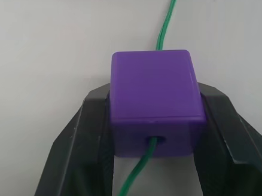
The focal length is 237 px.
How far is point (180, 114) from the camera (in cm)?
6.9
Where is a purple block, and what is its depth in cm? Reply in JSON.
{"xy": [156, 101], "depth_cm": 7.2}
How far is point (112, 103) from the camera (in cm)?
7.3
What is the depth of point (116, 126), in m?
0.071
